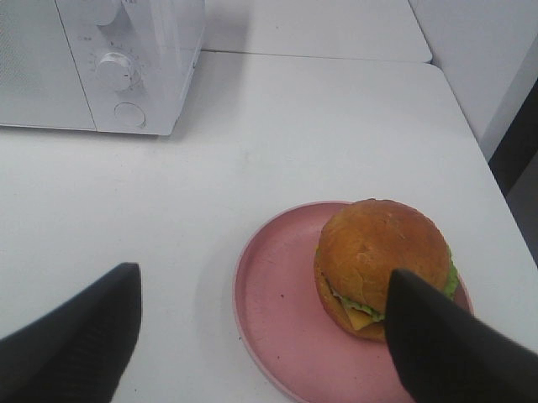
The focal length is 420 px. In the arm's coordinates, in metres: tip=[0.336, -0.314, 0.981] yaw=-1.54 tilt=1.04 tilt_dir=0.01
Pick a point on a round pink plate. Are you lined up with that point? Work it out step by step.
Round pink plate: at (277, 322)
Spot straight below the gripper: below the picture
Offset right in the picture ≈ 0.023 m
Offset up in the picture ≈ 0.085 m
Picture right, in the arm's axes = (cos(yaw), sin(yaw)) = (cos(-1.54), sin(-1.54)) = (0.031, -1.000)
Picture up, in the arm's axes = (-sin(yaw), cos(yaw)) = (1.000, 0.031)
Move = offset right × picture right + offset up × picture up = 0.023 × (0.031, -1.000) + 0.085 × (1.000, 0.031) = (0.086, -0.020) m
New position = tip + move = (0.336, -0.314) + (0.086, -0.020) = (0.422, -0.334) m
Length of the move = √(0.086² + (-0.020)²) = 0.088 m
Lined up (within 0.02 m)? 0.088 ≥ 0.02, so no
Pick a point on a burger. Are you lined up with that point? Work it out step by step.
Burger: at (382, 265)
Spot straight below the gripper: below the picture
Offset right in the picture ≈ 0.090 m
Offset up in the picture ≈ 0.093 m
Picture right, in the arm's axes = (cos(yaw), sin(yaw)) = (cos(-1.54), sin(-1.54)) = (0.031, -1.000)
Picture up, in the arm's axes = (-sin(yaw), cos(yaw)) = (1.000, 0.031)
Move = offset right × picture right + offset up × picture up = 0.090 × (0.031, -1.000) + 0.093 × (1.000, 0.031) = (0.096, -0.087) m
New position = tip + move = (0.336, -0.314) + (0.096, -0.087) = (0.432, -0.401) m
Length of the move = √(0.096² + (-0.087)²) = 0.130 m
Lined up (within 0.02 m)? 0.130 ≥ 0.02, so no
